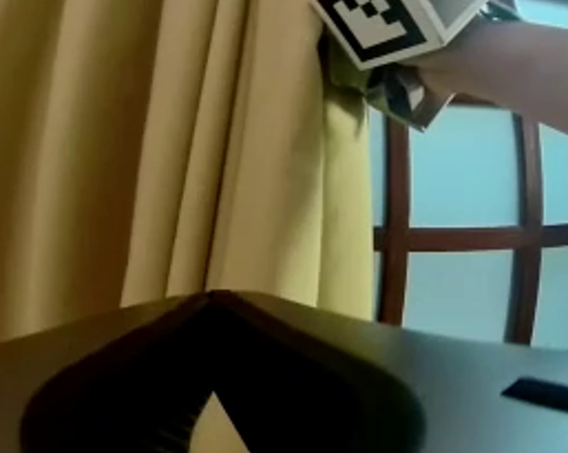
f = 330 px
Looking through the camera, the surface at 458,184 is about 57 centimetres away.
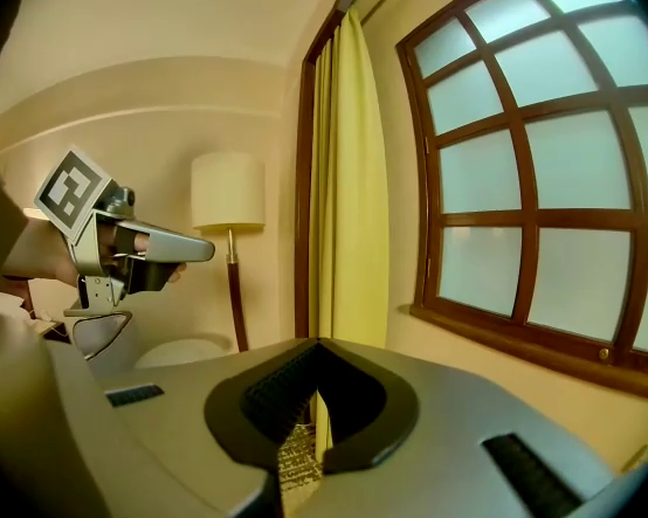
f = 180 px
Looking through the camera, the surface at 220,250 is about 111 centimetres away.
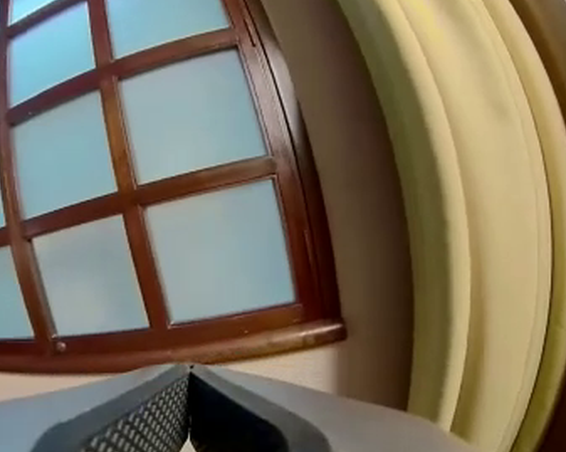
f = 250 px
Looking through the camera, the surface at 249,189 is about 42 centimetres away.
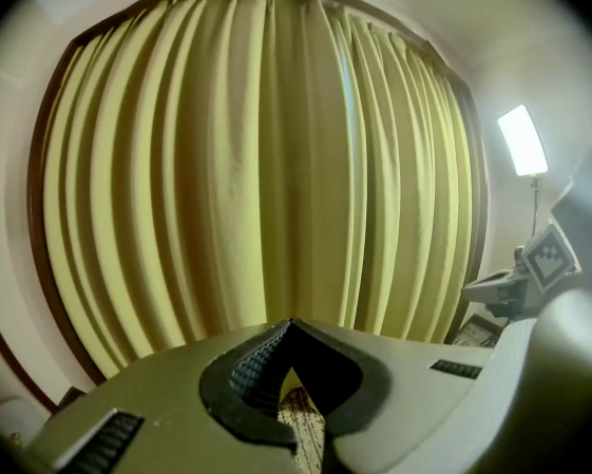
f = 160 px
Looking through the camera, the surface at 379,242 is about 63 centimetres away.
